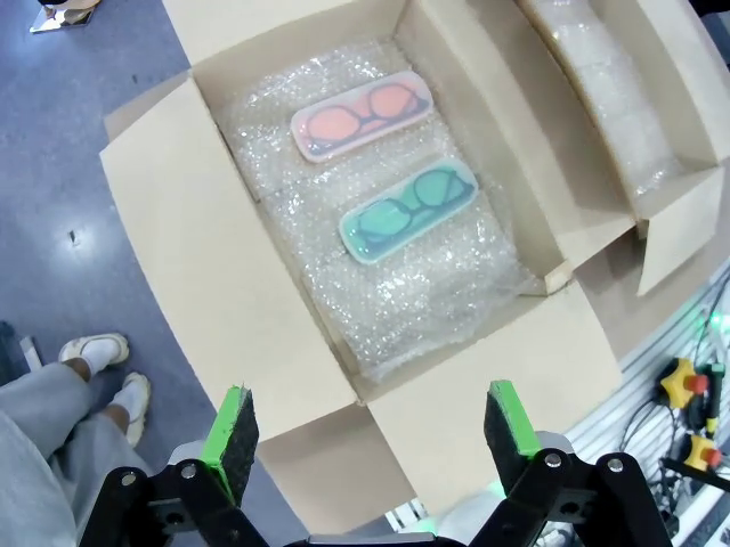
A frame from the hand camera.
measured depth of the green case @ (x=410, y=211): 429 mm
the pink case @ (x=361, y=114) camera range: 434 mm
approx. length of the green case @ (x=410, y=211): 160 mm
